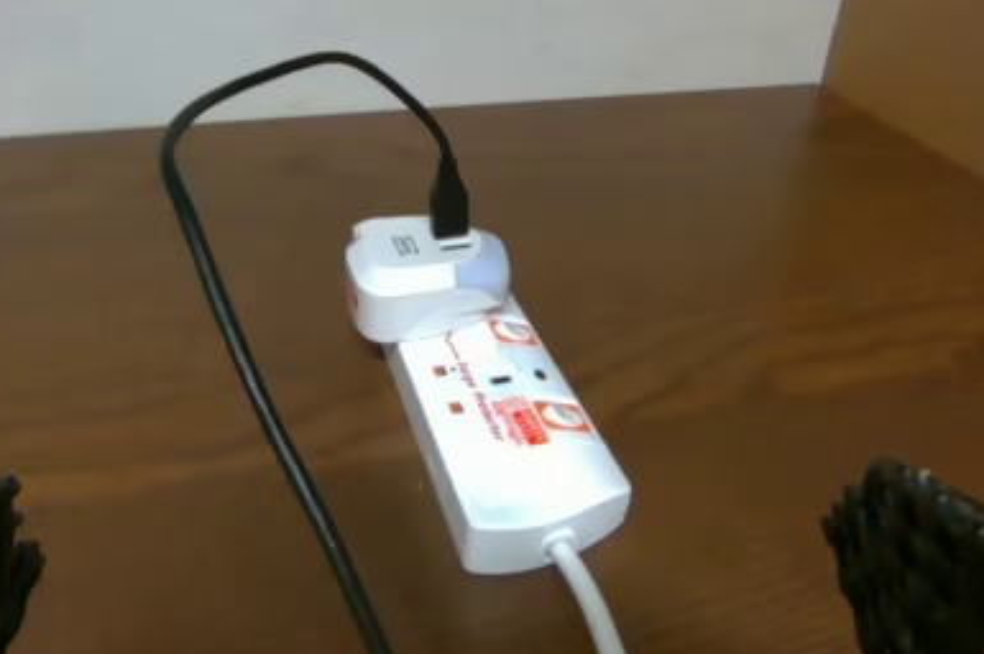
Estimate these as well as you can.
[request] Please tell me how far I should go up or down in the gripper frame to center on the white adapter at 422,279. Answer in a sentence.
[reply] Go 3.4 inches down.
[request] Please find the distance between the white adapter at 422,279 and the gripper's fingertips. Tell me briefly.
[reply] Close to 10.0 inches.
